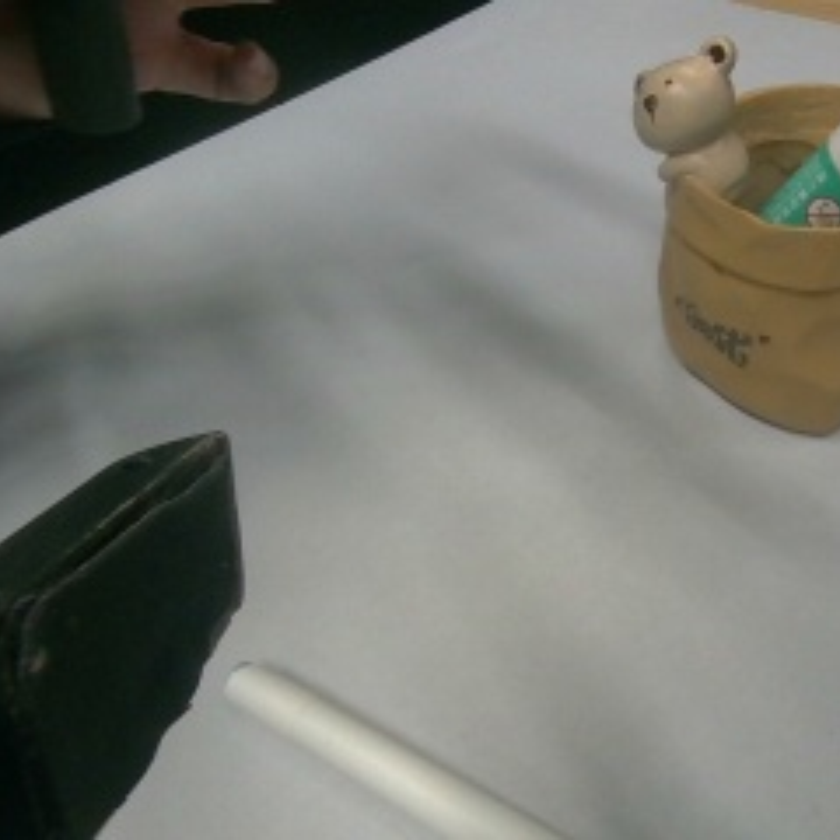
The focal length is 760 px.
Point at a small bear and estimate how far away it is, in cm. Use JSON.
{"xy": [684, 92], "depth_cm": 19.4}
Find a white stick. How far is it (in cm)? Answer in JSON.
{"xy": [435, 796], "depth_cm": 17.4}
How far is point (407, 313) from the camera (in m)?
0.323
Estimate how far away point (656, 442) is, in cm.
24.6
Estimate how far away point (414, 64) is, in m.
0.512
